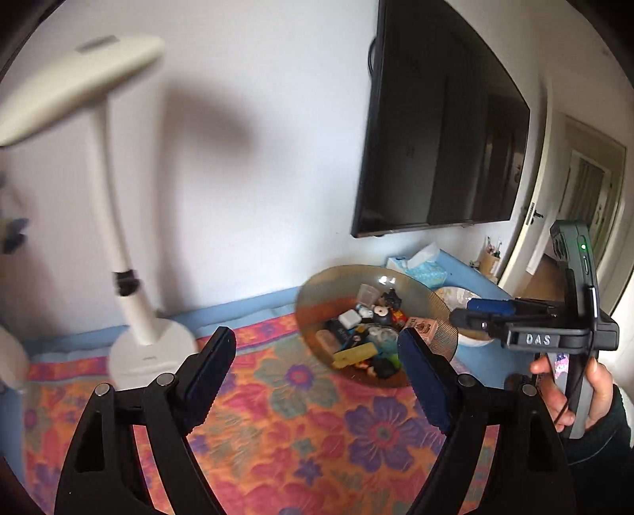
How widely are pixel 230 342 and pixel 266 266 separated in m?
0.36

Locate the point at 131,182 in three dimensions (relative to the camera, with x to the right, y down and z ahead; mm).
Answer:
(-265, -121, 265)

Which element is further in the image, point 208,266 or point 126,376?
point 208,266

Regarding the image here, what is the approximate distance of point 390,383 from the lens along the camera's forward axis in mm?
276

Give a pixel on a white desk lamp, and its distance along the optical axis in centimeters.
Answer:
(149, 353), 29.3 centimeters

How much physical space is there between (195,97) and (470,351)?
2.081 ft

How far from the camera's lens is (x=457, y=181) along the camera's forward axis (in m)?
0.47

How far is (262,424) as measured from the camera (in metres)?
0.25

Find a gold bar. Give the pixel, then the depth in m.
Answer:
[355, 353], 0.333 m

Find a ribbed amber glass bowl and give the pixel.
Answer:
(313, 295)

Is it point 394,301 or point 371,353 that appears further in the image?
point 394,301

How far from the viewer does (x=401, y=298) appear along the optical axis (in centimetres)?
45.2

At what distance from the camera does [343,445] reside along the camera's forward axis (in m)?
0.24

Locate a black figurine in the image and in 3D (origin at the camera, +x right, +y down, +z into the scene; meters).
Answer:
(390, 298), at (0.144, 0.063, 0.440)

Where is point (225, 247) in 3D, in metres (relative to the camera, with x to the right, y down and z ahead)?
(-0.152, -0.030, 0.400)

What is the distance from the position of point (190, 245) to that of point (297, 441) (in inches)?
13.04

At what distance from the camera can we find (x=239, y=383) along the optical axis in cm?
30.2

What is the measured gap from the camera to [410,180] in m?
0.40

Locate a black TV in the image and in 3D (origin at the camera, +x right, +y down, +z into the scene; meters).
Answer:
(444, 131), at (0.256, -0.264, 0.377)

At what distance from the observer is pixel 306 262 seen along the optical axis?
19.87 inches

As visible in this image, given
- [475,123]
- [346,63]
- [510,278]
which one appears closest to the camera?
[346,63]

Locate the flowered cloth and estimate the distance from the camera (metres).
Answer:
[297,436], 0.245 metres

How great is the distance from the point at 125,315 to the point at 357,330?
0.37 meters
